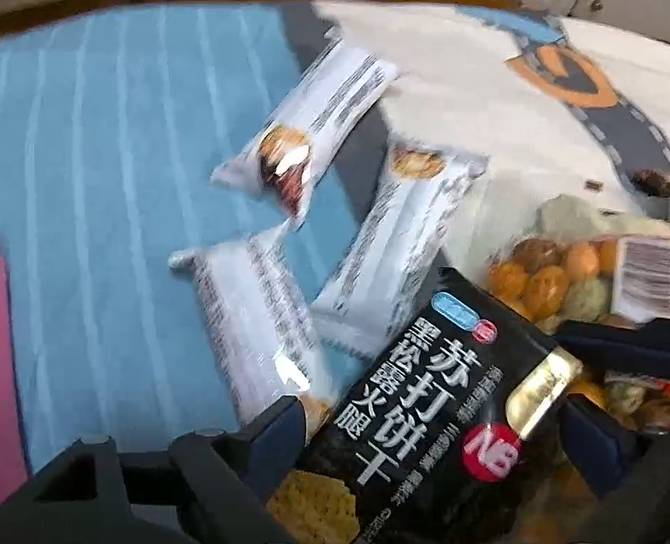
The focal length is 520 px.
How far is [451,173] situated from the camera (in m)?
0.215

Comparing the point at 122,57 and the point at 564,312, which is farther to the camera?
the point at 122,57

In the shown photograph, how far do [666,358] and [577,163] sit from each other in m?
0.159

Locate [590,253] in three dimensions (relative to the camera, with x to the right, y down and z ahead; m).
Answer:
(0.098, -0.008, 0.185)

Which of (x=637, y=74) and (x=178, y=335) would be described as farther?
(x=637, y=74)

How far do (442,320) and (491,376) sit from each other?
23 mm

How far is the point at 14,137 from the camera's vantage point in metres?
0.221

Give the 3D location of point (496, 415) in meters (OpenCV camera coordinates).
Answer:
(0.047, 0.043, 0.146)

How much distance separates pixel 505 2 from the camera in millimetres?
1118

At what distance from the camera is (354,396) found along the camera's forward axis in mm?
156

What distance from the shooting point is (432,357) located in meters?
0.156

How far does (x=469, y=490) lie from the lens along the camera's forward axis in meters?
0.139

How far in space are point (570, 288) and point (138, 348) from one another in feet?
0.536

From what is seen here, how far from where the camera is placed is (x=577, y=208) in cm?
21.5

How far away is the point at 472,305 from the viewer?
0.161m

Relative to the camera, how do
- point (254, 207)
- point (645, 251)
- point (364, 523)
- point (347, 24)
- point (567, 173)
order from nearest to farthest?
point (364, 523)
point (645, 251)
point (254, 207)
point (567, 173)
point (347, 24)

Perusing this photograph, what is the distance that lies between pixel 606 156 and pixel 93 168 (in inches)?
10.62

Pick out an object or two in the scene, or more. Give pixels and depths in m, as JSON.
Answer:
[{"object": "white bars", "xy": [308, 130], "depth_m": 0.219}, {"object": "black cracker pack", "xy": [435, 404], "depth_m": 0.150}]
